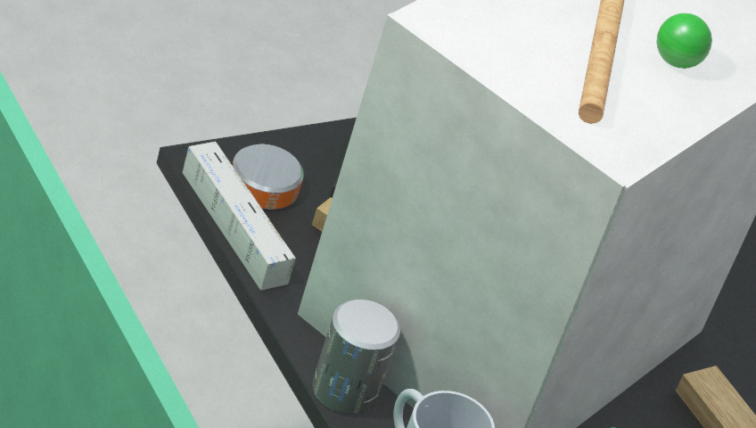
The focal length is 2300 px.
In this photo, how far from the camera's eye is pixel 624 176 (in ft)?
7.273

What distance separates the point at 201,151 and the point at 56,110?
4.068 ft

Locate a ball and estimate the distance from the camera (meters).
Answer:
(684, 40), 2.331 meters

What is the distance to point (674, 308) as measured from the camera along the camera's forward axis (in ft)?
8.489

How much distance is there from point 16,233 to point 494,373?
55.1 cm

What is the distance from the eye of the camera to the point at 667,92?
2335 mm

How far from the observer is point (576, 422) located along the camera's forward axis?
2.555 metres

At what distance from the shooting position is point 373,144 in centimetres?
240.7

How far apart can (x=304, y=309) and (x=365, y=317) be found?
5.78 inches

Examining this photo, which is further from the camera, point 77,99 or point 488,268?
point 77,99

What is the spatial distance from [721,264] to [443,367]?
374 millimetres

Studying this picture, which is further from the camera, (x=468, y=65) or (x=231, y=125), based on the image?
(x=231, y=125)

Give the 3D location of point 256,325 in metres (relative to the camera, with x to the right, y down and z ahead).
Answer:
(-0.137, 0.126, 2.600)

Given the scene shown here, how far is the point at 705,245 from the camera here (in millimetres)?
2532

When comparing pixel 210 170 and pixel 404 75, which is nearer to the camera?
pixel 404 75

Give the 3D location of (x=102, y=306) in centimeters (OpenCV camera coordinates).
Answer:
(-23.9, 8.0, 200.2)

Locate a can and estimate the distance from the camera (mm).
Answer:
(269, 175), 2708 mm

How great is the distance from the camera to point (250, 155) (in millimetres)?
2726

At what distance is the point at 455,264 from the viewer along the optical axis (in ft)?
7.865
